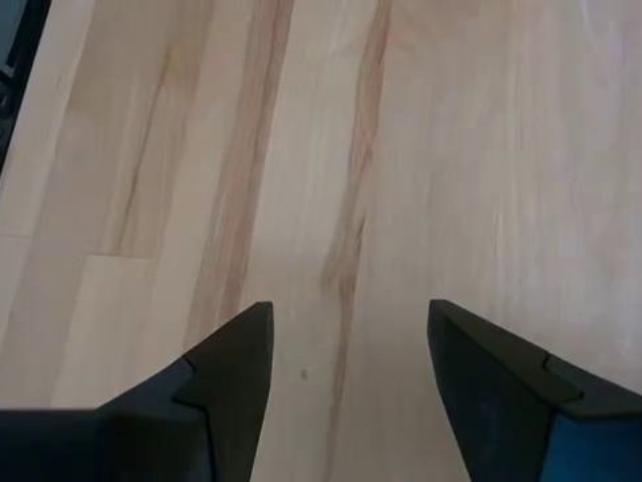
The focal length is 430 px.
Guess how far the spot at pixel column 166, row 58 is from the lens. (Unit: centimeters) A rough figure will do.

About 22 cm.

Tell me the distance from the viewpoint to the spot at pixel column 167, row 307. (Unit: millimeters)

Approximately 187 mm.

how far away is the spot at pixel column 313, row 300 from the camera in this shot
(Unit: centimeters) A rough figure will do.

Depth: 16 cm.

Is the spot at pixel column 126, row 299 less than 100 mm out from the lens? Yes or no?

no

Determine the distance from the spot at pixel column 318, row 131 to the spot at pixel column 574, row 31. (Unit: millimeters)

About 98 mm, straight-line.

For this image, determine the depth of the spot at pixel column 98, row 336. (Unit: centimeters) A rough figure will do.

Depth: 20 cm.

